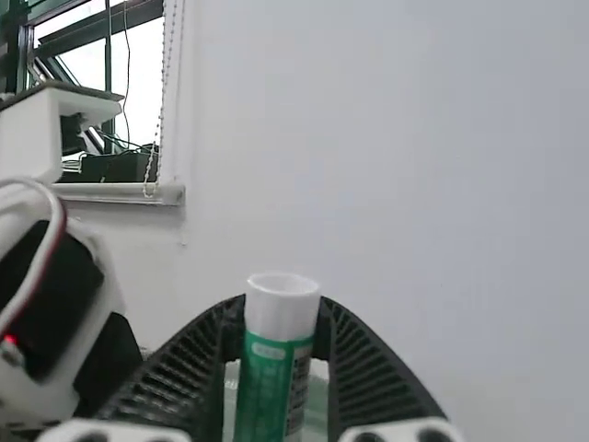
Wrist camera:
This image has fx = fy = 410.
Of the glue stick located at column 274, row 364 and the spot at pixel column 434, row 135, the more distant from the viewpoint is the spot at pixel column 434, row 135.
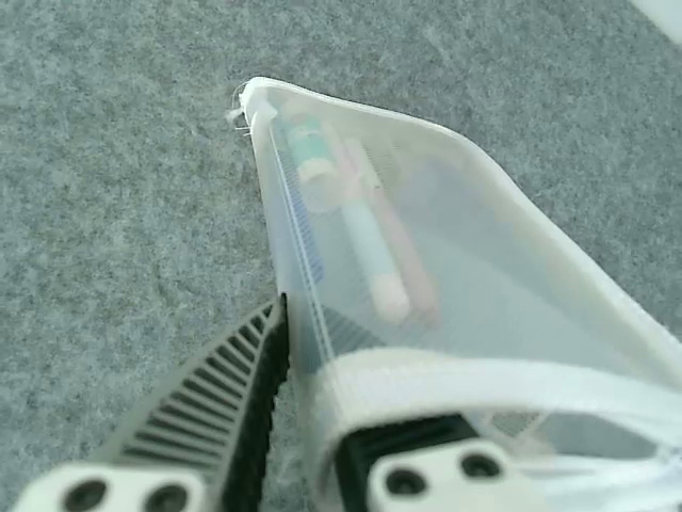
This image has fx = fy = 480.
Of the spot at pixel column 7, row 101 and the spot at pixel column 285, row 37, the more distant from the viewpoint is the spot at pixel column 285, row 37.
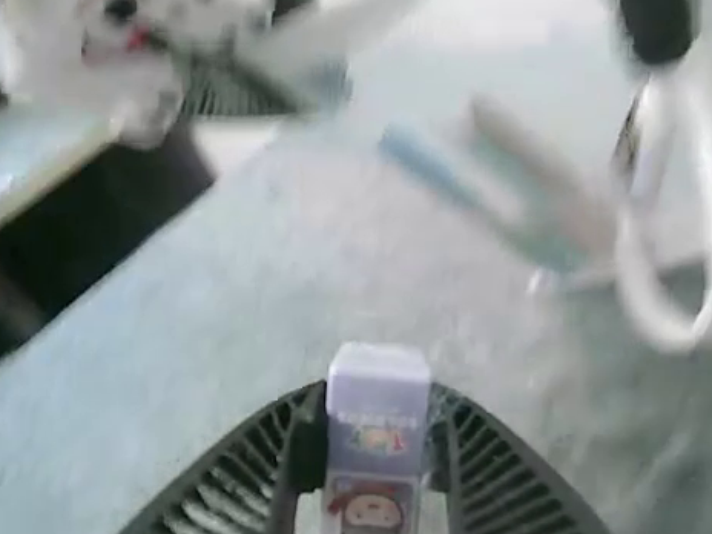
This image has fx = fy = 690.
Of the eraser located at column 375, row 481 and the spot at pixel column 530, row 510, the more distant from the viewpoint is the eraser located at column 375, row 481.
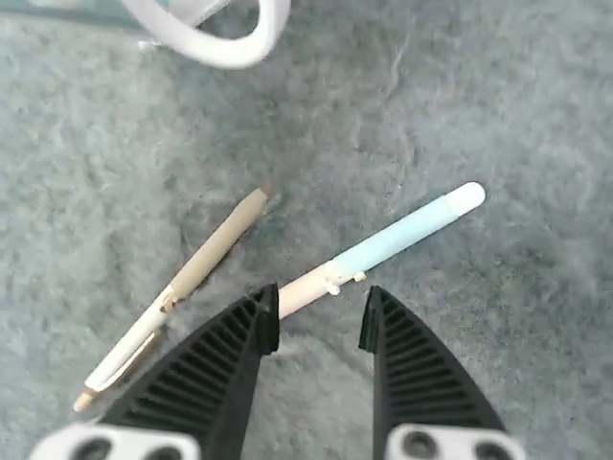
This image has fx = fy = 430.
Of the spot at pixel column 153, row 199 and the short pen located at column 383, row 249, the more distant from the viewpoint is the spot at pixel column 153, row 199.
